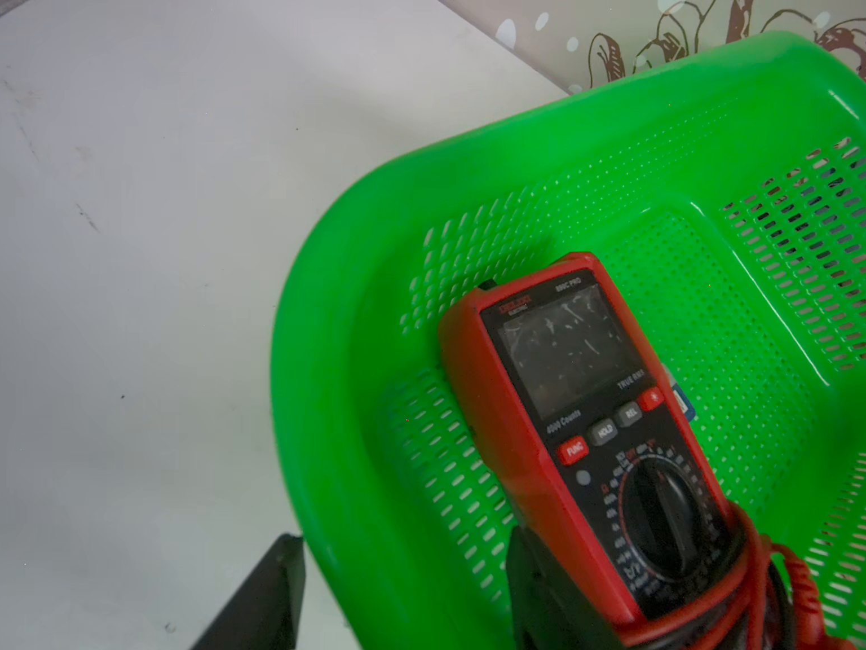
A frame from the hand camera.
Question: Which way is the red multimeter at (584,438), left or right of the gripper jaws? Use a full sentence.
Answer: From the hand's current position, the red multimeter at (584,438) is to the right.

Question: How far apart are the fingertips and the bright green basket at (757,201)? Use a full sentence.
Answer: The straight-line distance between the gripper tips and the bright green basket at (757,201) is 12.9 inches.

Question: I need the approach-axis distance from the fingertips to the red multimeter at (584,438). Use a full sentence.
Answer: Depth-wise, along the approach, the red multimeter at (584,438) lies in front of the fingers by 1.9 inches.

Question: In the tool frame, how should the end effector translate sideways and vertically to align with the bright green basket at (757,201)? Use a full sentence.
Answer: In the end effector's frame, pointing the fingers straight at the bright green basket at (757,201) calls for a shift of 9.7 inches to the right and 1.7 inches up.

